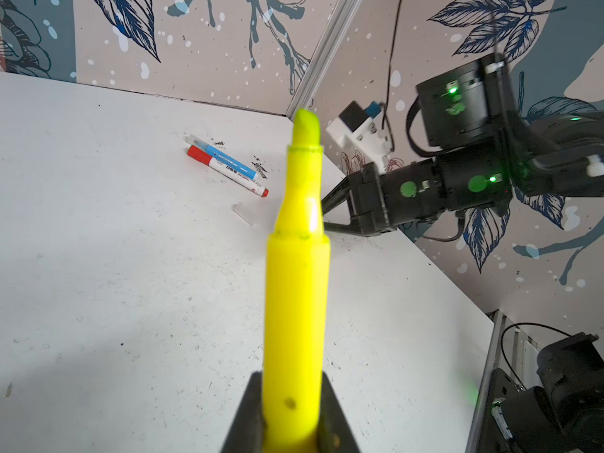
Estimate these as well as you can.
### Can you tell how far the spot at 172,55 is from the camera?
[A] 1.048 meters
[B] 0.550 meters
B

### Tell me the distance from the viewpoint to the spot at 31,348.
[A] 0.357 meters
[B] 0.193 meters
B

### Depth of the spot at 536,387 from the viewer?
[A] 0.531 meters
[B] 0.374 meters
B

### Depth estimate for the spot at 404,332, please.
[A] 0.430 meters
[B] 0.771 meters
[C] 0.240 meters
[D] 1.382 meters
A

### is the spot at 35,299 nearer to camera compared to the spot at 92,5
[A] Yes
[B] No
A

